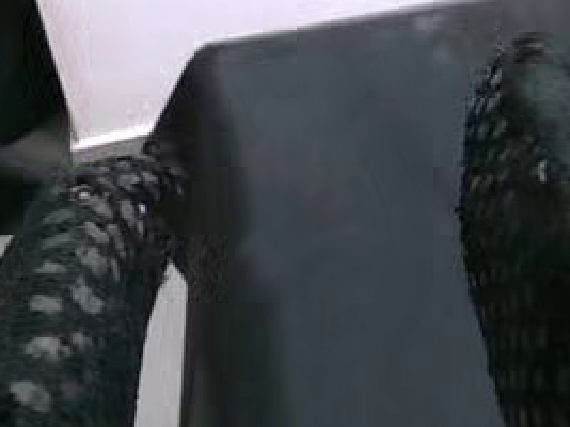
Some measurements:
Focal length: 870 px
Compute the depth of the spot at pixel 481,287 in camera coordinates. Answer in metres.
The z-distance from the camera to the spot at pixel 481,287 is 0.087 metres.

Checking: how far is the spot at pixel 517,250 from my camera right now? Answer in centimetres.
From where the picture was taken, the spot at pixel 517,250 is about 7.6 centimetres away.

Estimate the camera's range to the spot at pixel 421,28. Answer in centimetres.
In this image, the depth of the spot at pixel 421,28 is roughly 38.5 centimetres.

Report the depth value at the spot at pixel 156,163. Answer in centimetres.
The camera is separated from the spot at pixel 156,163 by 9.8 centimetres.

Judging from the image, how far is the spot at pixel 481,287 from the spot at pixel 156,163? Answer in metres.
The vector from the spot at pixel 481,287 to the spot at pixel 156,163 has a length of 0.038 metres.

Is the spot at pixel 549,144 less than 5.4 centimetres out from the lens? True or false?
False.

